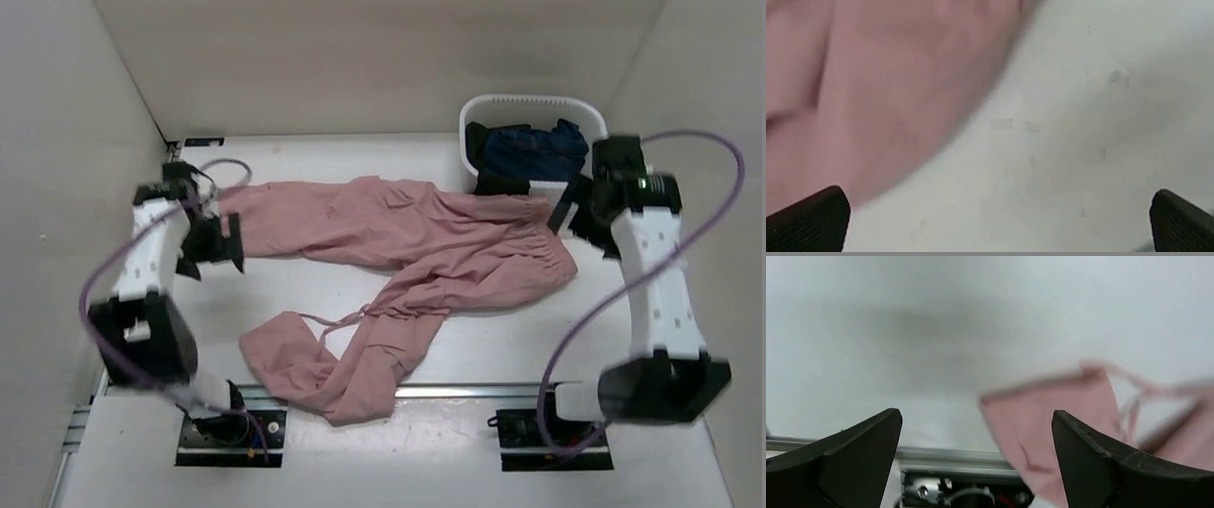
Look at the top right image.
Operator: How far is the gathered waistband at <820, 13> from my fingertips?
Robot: 234 millimetres
